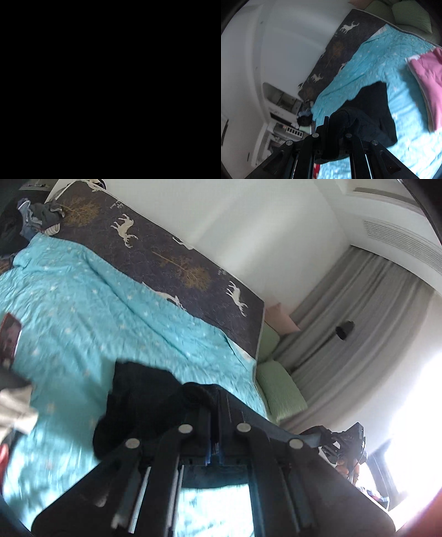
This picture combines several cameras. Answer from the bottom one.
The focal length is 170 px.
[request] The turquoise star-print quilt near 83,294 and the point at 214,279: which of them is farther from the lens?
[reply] The point at 214,279.
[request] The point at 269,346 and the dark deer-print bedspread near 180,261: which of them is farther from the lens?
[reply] The point at 269,346.
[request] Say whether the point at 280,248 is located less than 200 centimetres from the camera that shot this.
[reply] Yes.
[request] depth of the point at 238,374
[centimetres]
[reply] Approx. 112.0 centimetres.
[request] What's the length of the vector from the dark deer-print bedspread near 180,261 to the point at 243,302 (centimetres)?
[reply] Approx. 60.3 centimetres.
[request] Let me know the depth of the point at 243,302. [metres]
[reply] Approx. 1.333 metres.
